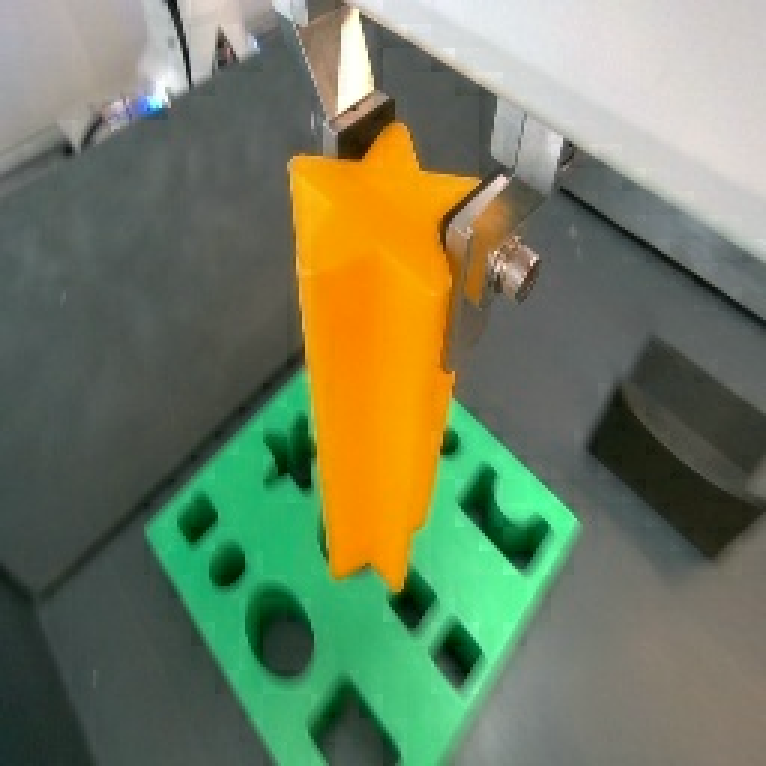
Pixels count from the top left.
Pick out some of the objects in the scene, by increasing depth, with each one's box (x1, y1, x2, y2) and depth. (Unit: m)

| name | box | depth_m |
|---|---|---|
| green shape sorting board | [147, 371, 577, 766] | 0.300 |
| black curved block | [589, 341, 766, 557] | 0.425 |

